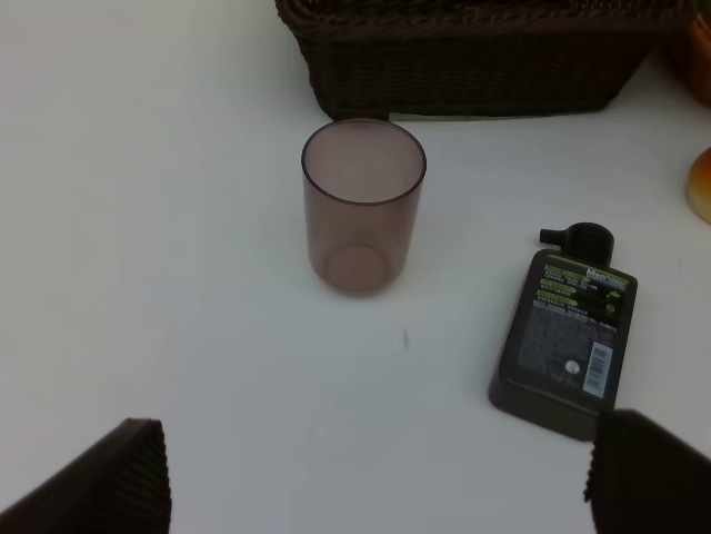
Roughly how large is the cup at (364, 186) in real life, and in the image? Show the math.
Real size: about 10.8 cm
Edge pixels: (364, 119), (364, 293)
Size in pixels = 293 - 119 = 174 px
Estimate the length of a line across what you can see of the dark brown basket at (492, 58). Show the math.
Real size: about 24.4 cm
Edge pixels: (306, 59), (642, 59)
Size in pixels = 642 - 306 = 336 px
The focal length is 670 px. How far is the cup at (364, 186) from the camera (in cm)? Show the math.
Depth = focal length * real size / size in pixels = 670 * 10.8 / 174 = 41.6 cm
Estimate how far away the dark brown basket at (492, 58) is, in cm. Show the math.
Depth = focal length * real size / size in pixels = 670 * 24.4 / 336 = 48.7 cm
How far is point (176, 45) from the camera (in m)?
0.570
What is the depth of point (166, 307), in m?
0.426
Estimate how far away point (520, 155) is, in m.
0.518
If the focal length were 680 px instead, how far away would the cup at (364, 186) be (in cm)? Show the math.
Depth = focal length * real size / size in pixels = 680 * 10.8 / 174 = 42.2 cm
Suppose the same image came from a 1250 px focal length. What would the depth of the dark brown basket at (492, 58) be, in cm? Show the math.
Depth = focal length * real size / size in pixels = 1250 * 24.4 / 336 = 90.8 cm
